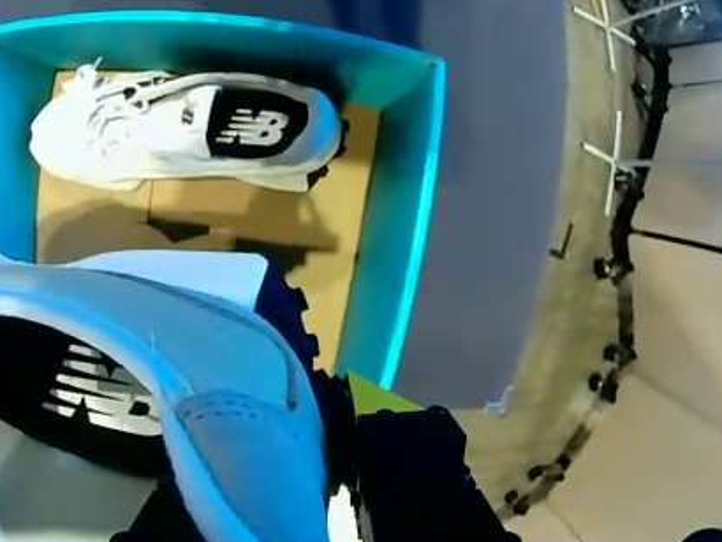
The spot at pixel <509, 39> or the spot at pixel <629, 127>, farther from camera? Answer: Depth comparison of the spot at pixel <509, 39> and the spot at pixel <629, 127>: the farther is the spot at pixel <629, 127>.
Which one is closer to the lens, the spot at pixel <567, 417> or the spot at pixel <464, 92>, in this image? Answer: Of the spot at pixel <567, 417> and the spot at pixel <464, 92>, the one in front from the camera's view is the spot at pixel <464, 92>.
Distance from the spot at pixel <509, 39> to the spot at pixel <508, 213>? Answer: As the crow flies, the spot at pixel <508, 213> to the spot at pixel <509, 39> is 20.8 cm.
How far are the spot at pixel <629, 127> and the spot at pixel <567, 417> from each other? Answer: The distance from the spot at pixel <629, 127> to the spot at pixel <567, 417> is 144.3 cm.
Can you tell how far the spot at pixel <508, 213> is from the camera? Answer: Relative to the camera, the spot at pixel <508, 213> sits at a depth of 39.8 cm.
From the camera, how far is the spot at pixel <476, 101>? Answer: The spot at pixel <476, 101> appears at a camera distance of 36.1 cm.
